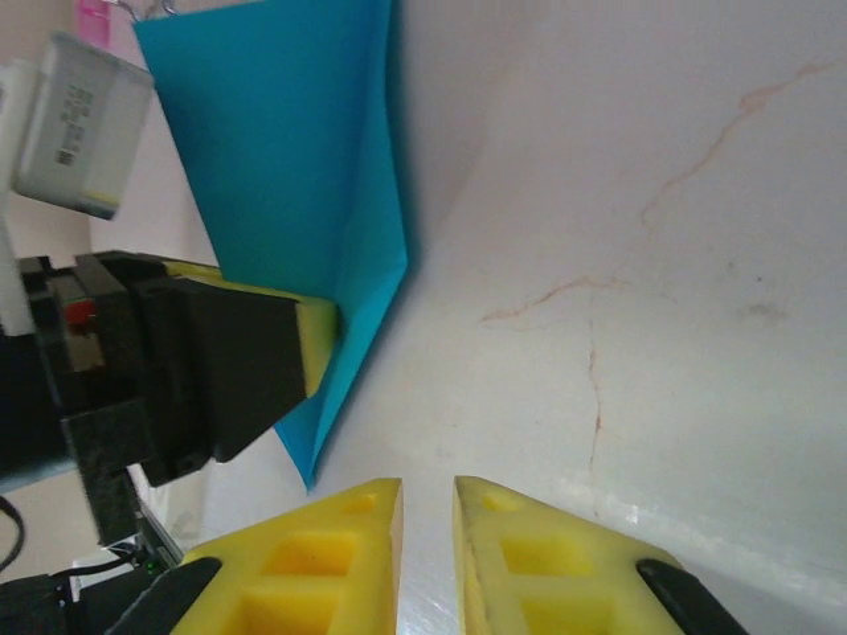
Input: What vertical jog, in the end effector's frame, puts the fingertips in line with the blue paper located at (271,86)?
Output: up by 64 millimeters
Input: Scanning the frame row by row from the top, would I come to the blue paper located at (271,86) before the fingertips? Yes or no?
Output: yes
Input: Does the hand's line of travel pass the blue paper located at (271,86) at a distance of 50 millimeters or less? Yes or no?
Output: no
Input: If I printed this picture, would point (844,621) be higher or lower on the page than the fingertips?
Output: lower
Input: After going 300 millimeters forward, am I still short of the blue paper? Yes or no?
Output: no
